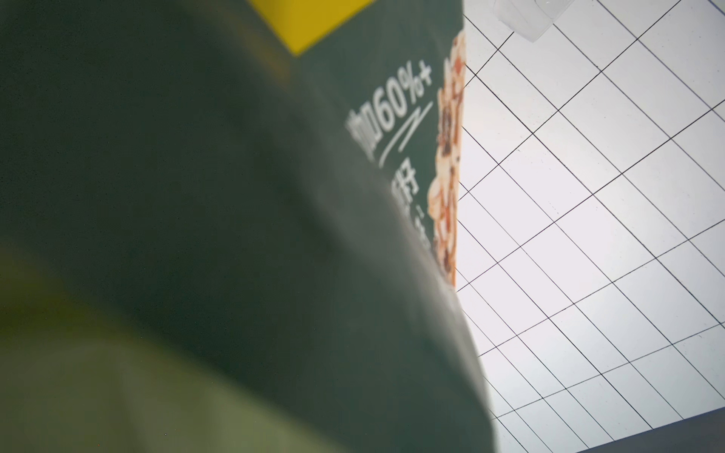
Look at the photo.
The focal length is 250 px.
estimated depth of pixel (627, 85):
47cm
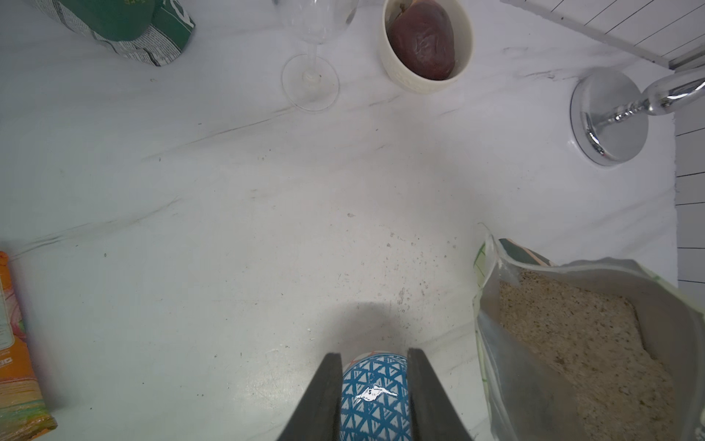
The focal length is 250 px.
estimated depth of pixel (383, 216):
31cm
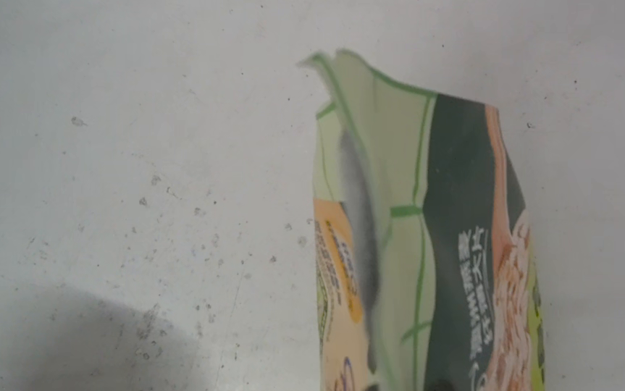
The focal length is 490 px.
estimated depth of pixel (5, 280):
32cm
